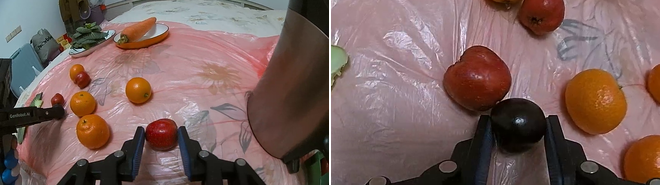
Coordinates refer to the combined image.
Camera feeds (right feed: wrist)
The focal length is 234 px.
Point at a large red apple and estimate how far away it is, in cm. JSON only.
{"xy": [476, 78], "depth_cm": 11.0}
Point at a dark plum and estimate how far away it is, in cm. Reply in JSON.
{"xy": [518, 123], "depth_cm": 10.7}
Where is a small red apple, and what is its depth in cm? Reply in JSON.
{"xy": [541, 10], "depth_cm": 15.4}
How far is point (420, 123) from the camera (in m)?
0.106
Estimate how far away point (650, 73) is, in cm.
20.2
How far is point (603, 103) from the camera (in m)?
0.133
